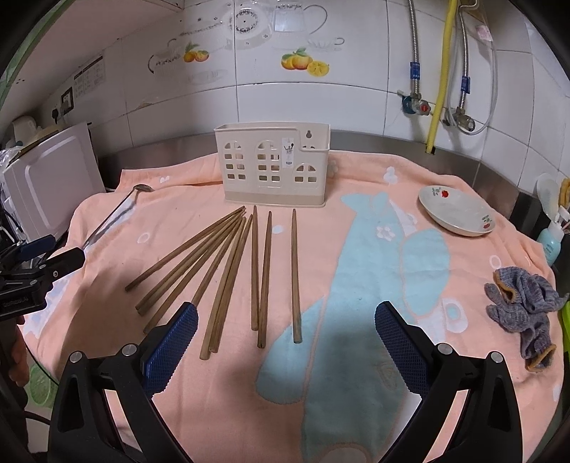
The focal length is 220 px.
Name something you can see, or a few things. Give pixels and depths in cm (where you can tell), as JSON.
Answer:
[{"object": "dish", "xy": [458, 210], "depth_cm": 36.0}, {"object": "grey cloth", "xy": [527, 317]}]

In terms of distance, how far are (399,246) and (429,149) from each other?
11.65 inches

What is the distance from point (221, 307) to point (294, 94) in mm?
425

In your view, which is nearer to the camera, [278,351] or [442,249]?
[278,351]

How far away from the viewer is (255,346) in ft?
0.622

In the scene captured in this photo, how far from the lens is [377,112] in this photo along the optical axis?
1.270 ft

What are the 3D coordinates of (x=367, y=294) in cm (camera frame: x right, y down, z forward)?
(9.5, 6.0, 23.4)

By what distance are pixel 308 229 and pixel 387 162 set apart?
265mm

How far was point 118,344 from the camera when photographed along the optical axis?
0.564ft

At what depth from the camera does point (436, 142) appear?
15.67 inches

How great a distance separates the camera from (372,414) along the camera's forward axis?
130mm

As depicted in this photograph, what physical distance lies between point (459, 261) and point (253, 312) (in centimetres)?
30.7

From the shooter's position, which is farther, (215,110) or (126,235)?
(215,110)

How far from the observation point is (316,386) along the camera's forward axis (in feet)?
0.515

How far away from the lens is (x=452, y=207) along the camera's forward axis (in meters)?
0.370

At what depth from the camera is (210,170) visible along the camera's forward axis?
44.4cm

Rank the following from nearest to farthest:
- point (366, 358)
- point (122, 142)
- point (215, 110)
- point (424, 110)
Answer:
point (366, 358), point (424, 110), point (215, 110), point (122, 142)

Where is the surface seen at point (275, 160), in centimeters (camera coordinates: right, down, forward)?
(-1.5, -13.2, 33.6)
